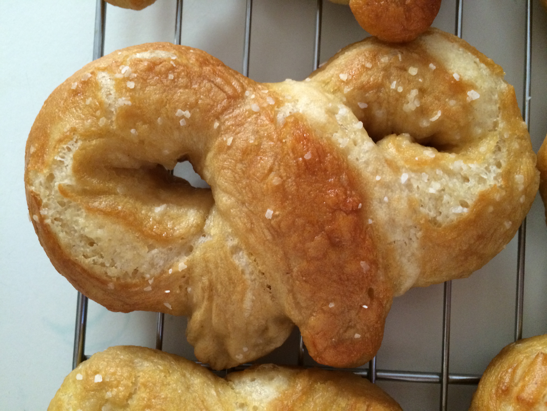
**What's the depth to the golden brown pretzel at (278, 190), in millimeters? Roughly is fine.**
166 mm.

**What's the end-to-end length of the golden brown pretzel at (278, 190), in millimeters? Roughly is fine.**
125 mm or so.

